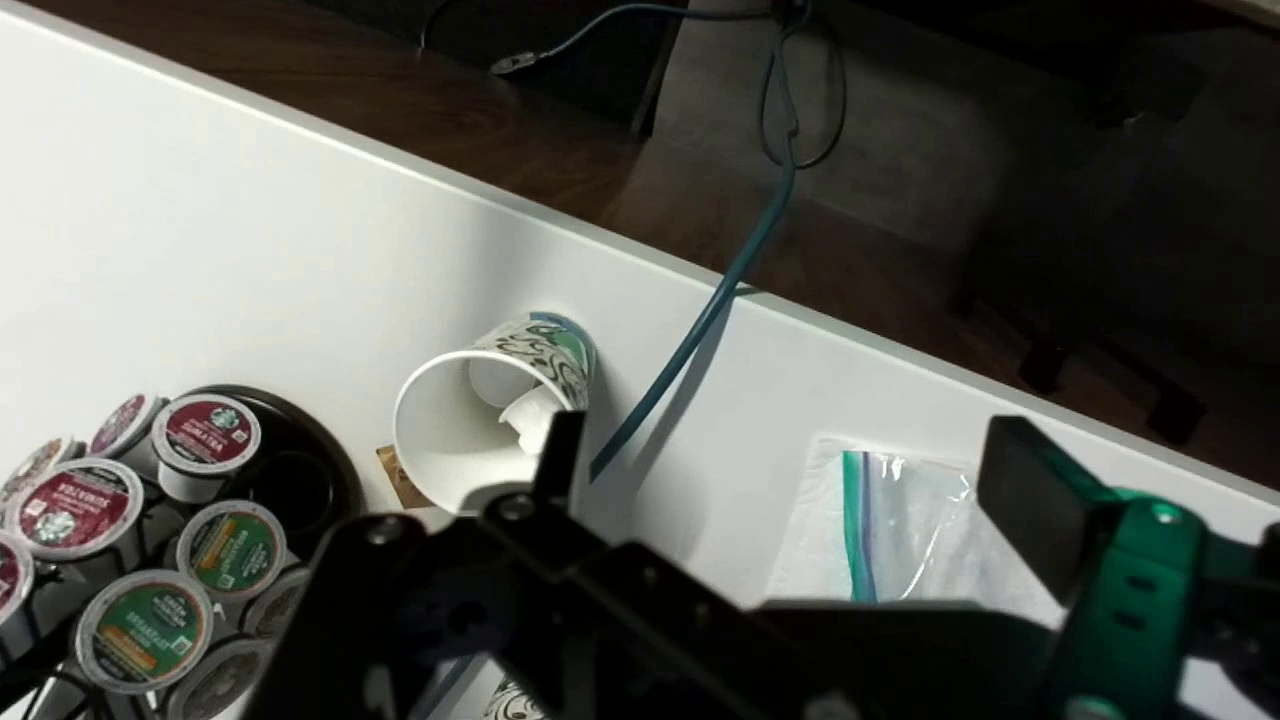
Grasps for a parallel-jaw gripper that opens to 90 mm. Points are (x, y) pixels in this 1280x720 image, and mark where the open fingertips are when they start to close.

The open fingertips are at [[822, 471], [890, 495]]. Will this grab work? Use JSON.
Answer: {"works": true}

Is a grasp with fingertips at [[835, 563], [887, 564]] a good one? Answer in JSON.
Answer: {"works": true}

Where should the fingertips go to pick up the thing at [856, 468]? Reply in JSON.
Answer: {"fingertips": [[823, 516], [888, 513]]}

